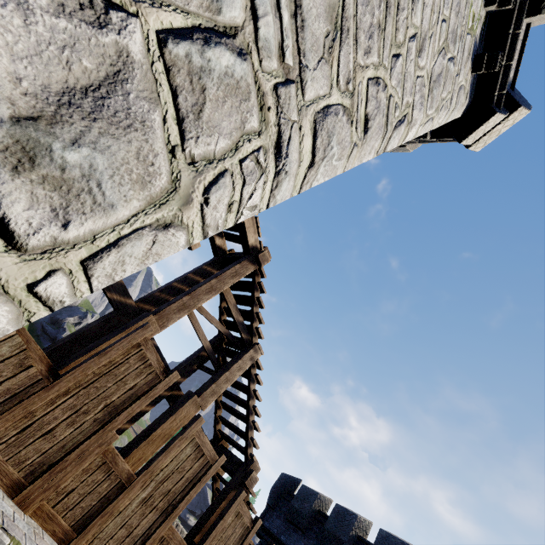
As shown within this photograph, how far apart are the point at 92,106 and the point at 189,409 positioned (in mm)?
5694

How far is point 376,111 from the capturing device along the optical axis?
9.26ft

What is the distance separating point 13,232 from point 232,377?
19.2ft

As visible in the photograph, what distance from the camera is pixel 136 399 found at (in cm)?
412

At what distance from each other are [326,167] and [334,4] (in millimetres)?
1090

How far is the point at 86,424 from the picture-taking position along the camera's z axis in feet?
12.0

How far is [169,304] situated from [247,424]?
374cm

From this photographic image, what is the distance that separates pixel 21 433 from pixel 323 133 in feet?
15.3

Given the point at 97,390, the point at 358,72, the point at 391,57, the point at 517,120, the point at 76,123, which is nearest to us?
the point at 76,123

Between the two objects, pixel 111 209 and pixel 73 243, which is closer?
pixel 73 243

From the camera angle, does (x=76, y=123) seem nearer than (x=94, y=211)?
Yes

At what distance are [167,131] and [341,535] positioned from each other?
57.0ft

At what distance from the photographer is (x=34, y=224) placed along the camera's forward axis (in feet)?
3.26

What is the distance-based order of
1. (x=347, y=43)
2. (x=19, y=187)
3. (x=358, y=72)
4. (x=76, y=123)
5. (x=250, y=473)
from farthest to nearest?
(x=250, y=473) → (x=358, y=72) → (x=347, y=43) → (x=76, y=123) → (x=19, y=187)

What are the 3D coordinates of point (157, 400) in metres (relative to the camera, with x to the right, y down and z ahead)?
(-2.74, 3.04, 6.46)

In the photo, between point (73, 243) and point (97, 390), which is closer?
point (73, 243)

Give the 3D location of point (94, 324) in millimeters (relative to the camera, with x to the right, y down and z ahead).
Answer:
(-3624, 1052, 5562)

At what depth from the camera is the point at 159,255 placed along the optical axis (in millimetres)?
1498

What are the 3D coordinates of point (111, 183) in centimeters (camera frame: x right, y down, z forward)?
(-68, -38, 115)

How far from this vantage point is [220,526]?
5.14 m

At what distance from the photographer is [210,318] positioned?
610cm

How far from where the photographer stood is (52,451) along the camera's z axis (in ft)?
11.2

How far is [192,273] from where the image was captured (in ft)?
23.1
